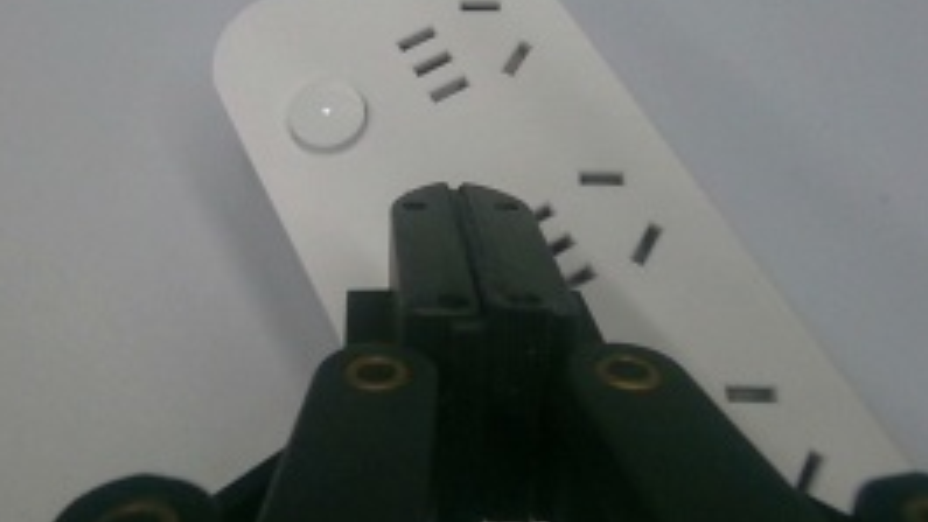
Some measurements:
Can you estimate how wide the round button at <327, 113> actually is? 14 millimeters.
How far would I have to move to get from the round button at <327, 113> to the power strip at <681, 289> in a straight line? 67 millimeters.
